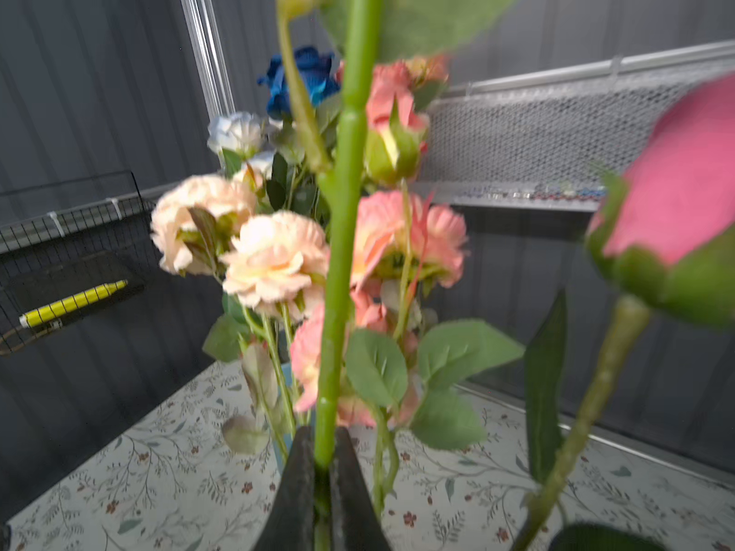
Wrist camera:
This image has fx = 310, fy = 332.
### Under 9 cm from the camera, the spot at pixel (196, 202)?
No

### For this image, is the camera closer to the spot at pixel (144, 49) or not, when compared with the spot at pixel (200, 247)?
No

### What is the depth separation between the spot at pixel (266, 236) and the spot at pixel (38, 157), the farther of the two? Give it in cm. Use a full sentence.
Subtracting the depth of the spot at pixel (266, 236) from that of the spot at pixel (38, 157) gives 22.6 cm.

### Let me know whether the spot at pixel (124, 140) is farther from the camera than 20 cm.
Yes

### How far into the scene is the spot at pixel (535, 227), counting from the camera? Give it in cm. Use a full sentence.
The photo places the spot at pixel (535, 227) at a depth of 47.7 cm.

